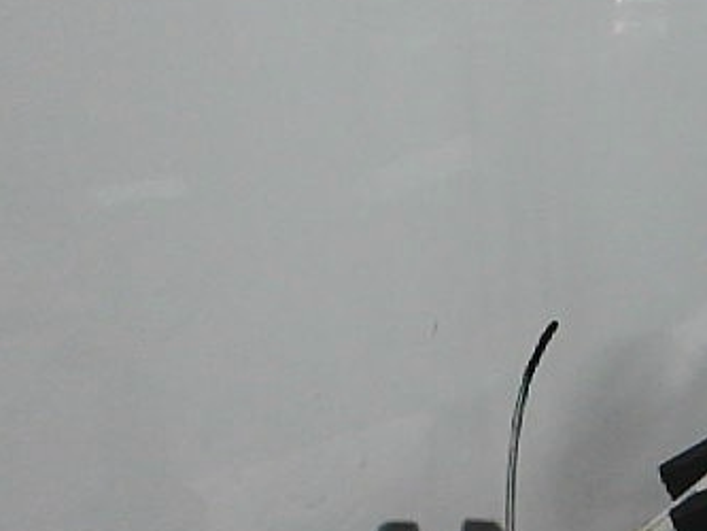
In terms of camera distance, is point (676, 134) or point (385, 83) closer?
point (385, 83)

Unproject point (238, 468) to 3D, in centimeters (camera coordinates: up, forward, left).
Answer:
(-6.6, 34.1, 3.7)

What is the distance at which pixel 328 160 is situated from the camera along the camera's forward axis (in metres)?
0.340

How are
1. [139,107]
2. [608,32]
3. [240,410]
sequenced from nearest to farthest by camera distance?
[139,107], [240,410], [608,32]

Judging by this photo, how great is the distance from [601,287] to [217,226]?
0.178 meters

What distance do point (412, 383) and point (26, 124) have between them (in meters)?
0.161

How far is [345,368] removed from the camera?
358 millimetres

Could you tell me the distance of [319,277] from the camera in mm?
346

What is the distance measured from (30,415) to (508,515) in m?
0.203

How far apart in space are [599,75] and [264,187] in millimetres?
152

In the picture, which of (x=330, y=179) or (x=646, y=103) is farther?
(x=646, y=103)

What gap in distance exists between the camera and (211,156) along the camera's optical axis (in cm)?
31.7

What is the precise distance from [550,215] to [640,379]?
99 millimetres

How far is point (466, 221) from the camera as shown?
377mm

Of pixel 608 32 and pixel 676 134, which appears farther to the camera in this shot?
pixel 676 134

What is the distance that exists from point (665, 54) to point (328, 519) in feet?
0.752

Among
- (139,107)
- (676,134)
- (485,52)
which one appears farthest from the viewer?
(676,134)

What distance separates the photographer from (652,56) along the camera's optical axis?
41.8 centimetres

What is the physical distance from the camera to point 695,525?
378 millimetres

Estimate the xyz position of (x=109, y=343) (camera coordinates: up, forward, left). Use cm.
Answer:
(-2.3, 30.9, 7.0)

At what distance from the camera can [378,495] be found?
1.239 feet

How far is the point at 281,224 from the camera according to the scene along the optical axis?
334 millimetres

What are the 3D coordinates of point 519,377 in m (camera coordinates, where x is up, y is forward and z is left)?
(-0.044, 0.407, -0.065)
